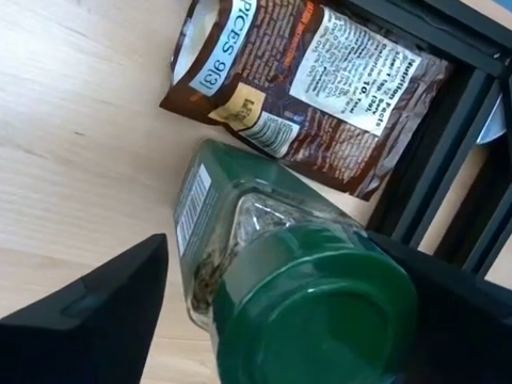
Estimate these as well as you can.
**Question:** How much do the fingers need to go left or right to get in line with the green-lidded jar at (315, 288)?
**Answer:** 6 mm right.

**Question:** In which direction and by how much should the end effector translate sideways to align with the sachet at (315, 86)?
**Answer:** 27 mm right.

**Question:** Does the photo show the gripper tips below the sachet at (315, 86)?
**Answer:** Yes.

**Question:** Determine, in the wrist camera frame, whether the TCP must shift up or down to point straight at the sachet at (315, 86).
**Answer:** Up.

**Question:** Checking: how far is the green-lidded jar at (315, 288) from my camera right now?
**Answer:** 63 mm.

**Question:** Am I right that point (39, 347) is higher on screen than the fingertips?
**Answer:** No.

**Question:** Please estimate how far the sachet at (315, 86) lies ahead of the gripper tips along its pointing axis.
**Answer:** 61 mm.

